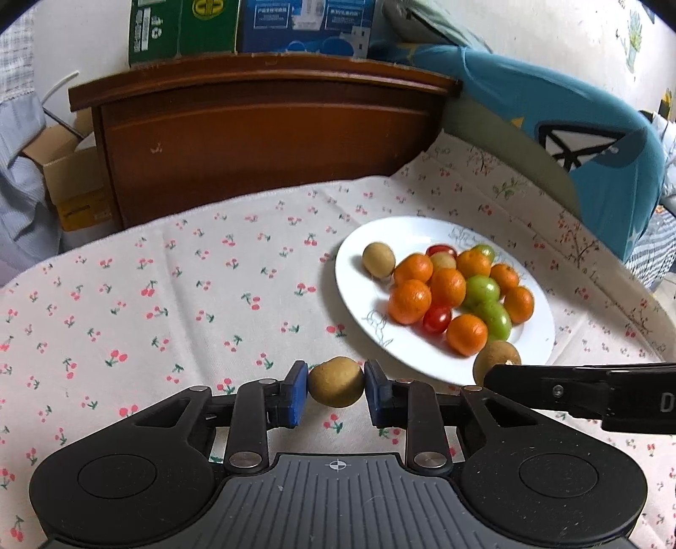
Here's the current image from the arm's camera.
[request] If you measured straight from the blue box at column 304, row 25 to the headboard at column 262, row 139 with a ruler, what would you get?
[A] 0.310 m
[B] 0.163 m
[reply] A
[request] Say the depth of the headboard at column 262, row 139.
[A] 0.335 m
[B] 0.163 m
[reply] A
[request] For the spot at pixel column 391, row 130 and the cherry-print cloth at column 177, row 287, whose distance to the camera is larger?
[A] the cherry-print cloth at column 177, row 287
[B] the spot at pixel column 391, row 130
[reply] B
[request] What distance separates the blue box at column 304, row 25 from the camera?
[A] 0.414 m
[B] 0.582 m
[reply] A
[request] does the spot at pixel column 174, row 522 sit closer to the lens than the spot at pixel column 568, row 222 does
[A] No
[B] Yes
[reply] B
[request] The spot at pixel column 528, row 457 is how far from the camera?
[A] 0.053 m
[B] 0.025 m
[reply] A
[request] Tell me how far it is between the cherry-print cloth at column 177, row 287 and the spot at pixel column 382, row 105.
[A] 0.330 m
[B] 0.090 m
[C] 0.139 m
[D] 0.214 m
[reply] A
